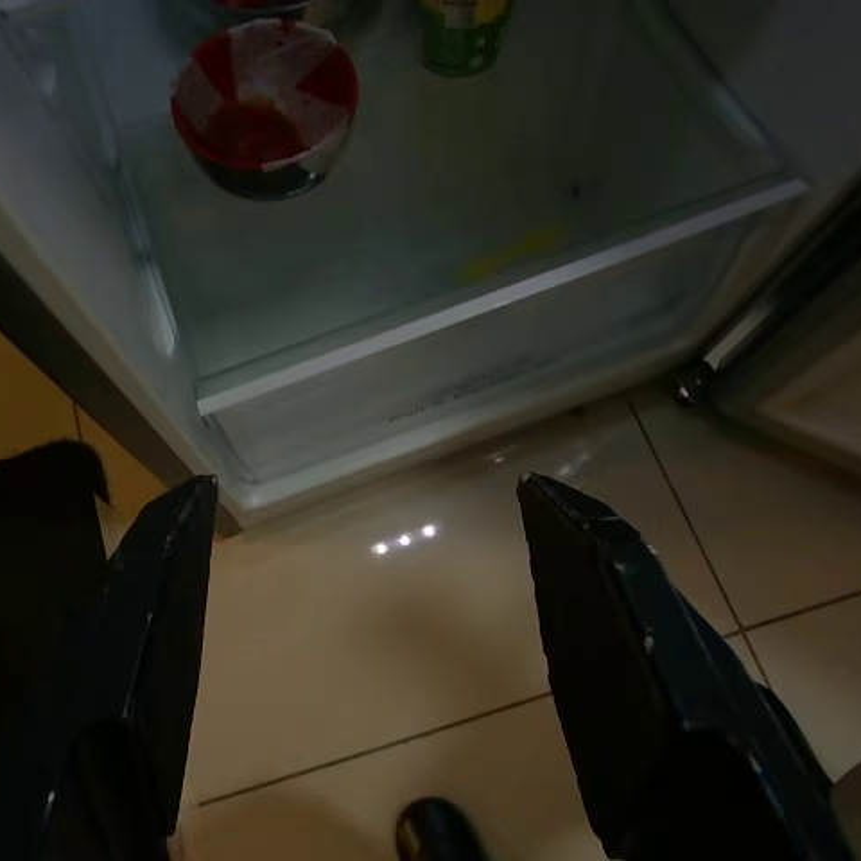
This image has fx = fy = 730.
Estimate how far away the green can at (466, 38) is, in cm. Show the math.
Physical size ≈ 5.5 cm
Edge pixels: (422, 38), (501, 38)
Size in the image = 501 - 422 = 79 px
Depth = focal length · physical size / size in the image = 730 · 5.5 / 79 = 50.8 cm
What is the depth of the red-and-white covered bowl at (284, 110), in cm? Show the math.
Physical size ≈ 12.0 cm
Edge pixels: (171, 110), (356, 110)
Size in the image = 356 - 171 = 185 px
Depth = focal length · physical size / size in the image = 730 · 12.0 / 185 = 47.4 cm
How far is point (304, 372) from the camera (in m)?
0.49
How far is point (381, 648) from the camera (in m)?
0.71
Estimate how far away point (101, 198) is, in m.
0.43
